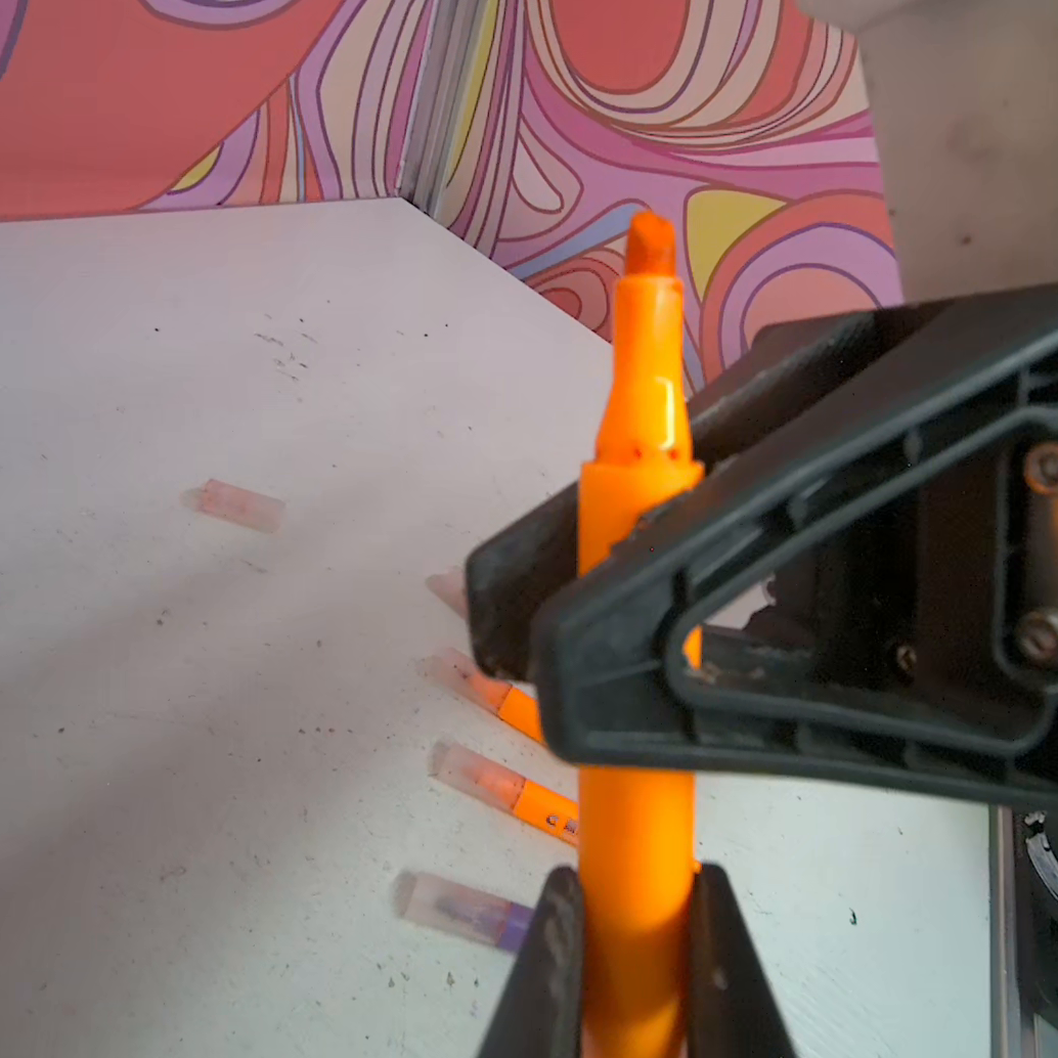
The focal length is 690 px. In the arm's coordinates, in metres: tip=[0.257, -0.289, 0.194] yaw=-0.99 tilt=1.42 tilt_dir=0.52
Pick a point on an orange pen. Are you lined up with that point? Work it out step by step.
Orange pen: pixel (637, 806)
Where the gripper would land if lowered straight down: (622, 918)
Error right in the image ≈ -0.008 m (measured in the arm's xy plane; from this camera angle, the point appears right of the landing spot)
Error up in the image ≈ 0.000 m
Image right, in the arm's axes = (cos(yaw), sin(yaw)) = (cos(-0.99), sin(-0.99)) = (0.549, -0.836)
Image up, in the arm's axes = (-sin(yaw), cos(yaw)) = (0.836, 0.549)
Move = error right * image right + error up * image up = -0.008 * (0.549, -0.836) + 0.000 * (0.836, 0.549) = (-0.004, 0.007) m
Target = tip + move = (0.257, -0.289) + (-0.004, 0.007) = (0.253, -0.282) m
Length of the move = sqrt((-0.004)^2 + 0.007^2) = 0.008 m
Lined up (within 0.02 m)? 0.008 < 0.02, so yes
